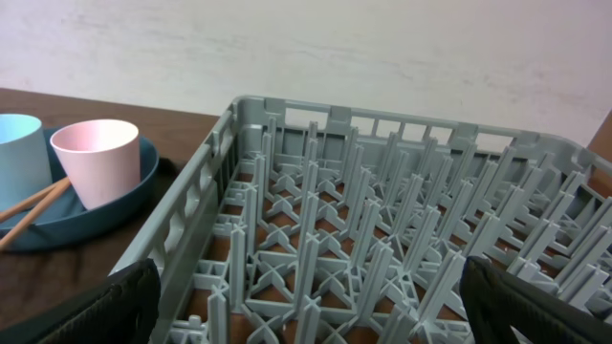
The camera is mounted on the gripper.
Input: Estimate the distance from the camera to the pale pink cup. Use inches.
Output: 11.4 inches
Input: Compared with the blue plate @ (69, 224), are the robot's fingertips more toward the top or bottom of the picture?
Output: bottom
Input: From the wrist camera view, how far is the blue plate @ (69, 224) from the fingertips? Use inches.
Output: 10.3 inches
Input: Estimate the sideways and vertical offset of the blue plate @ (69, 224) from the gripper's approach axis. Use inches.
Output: left 7.9 inches, then down 3.2 inches
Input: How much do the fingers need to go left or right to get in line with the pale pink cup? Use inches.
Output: left 7.5 inches
